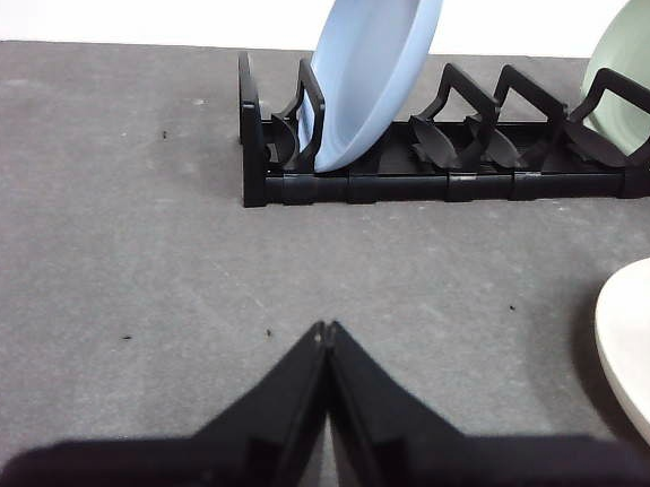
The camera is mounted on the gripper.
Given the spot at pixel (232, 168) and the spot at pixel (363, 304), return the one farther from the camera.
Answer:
the spot at pixel (232, 168)
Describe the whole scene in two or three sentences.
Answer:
A black rack sits toward the back of a gray, speckled surface, with a light blue plate and a pale green plate standing in it. A white, rounded dish is partly visible at the right edge. The dark fingers of a gripper come into view at the bottom, and the area in front of the rack is mostly empty.
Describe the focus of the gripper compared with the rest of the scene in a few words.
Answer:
Gripper blurry, background sharper.
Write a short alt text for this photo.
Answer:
A black rack holding a light blue plate and a pale green plate stands on a gray surface, with part of a white dish at the right edge.
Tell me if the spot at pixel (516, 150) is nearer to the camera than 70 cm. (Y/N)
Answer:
Y
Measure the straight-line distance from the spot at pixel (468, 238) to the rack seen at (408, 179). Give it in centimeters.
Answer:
~6.6 cm
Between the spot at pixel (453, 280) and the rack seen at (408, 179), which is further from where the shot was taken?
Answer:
the rack seen at (408, 179)
